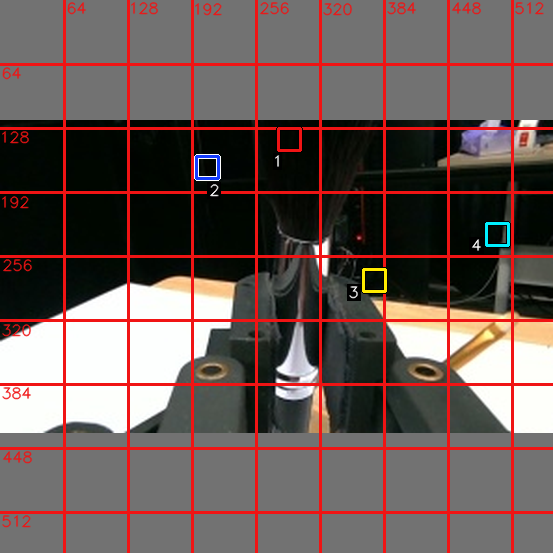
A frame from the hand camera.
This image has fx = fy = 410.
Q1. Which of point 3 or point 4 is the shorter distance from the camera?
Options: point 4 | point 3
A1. point 4

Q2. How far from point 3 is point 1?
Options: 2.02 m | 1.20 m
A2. 2.02 m

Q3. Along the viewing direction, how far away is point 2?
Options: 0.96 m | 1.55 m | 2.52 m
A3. 1.55 m

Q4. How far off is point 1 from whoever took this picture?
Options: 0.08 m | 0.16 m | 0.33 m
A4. 0.08 m

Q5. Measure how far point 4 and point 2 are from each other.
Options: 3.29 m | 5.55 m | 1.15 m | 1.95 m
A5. 1.15 m

